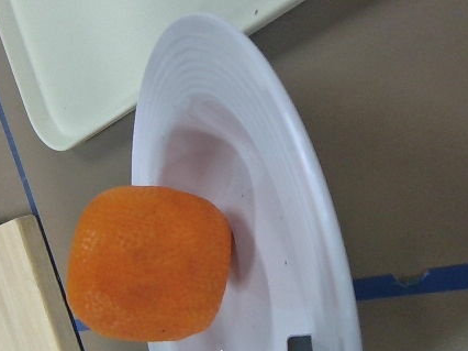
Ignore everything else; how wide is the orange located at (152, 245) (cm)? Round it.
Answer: 6 cm
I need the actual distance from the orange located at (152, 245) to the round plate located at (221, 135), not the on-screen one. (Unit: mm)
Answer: 52 mm
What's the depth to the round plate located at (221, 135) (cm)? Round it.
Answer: 21 cm
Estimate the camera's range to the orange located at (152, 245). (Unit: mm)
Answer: 204 mm
